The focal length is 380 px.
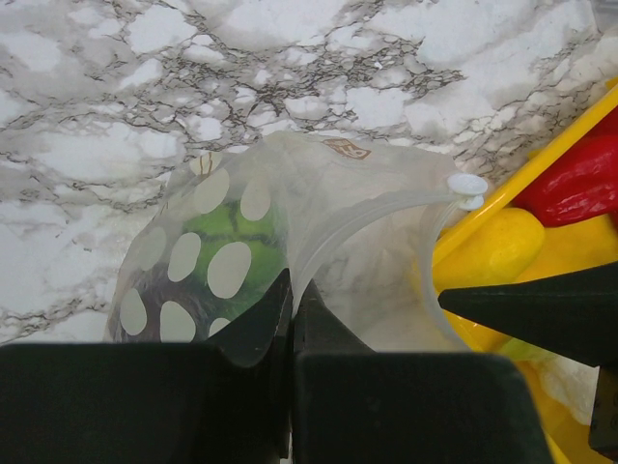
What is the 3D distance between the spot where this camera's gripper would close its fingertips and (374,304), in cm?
21.4

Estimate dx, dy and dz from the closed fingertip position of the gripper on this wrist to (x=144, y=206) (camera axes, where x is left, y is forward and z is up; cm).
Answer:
(13.6, 17.2, 4.4)

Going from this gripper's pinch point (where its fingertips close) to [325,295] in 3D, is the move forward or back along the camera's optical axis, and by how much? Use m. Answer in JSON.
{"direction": "forward", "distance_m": 0.193}

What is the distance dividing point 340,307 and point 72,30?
334mm

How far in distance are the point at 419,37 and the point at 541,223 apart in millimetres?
213

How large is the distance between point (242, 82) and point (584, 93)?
0.36m

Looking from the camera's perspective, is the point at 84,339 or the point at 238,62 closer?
the point at 84,339

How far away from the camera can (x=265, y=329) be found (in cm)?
8.8

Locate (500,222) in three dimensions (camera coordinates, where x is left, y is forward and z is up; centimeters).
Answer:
(-16.0, 31.8, 1.2)

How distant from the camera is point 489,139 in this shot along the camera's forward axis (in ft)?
1.23

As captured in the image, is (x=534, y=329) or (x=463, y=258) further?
(x=463, y=258)

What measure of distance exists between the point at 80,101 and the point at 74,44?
49 mm

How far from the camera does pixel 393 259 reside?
353 mm

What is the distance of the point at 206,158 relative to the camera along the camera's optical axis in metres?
0.33

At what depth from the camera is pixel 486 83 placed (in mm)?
379

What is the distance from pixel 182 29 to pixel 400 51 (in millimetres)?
204

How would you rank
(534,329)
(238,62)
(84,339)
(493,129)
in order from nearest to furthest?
(534,329), (84,339), (238,62), (493,129)

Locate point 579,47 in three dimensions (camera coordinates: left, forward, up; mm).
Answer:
(-286, 399, 201)

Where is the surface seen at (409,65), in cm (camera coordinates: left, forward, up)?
(-9.6, 36.7, 16.7)

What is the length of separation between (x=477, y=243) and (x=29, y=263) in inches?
14.49

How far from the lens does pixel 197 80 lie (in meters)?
0.33

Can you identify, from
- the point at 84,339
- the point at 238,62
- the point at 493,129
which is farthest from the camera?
the point at 493,129

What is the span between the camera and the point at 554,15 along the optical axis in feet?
1.30

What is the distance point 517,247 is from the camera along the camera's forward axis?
313 millimetres

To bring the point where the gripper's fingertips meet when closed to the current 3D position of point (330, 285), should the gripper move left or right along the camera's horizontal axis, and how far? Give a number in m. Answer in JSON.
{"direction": "right", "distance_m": 0.024}

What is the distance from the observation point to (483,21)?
15.06 inches

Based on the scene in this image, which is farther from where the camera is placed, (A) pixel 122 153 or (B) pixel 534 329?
(A) pixel 122 153
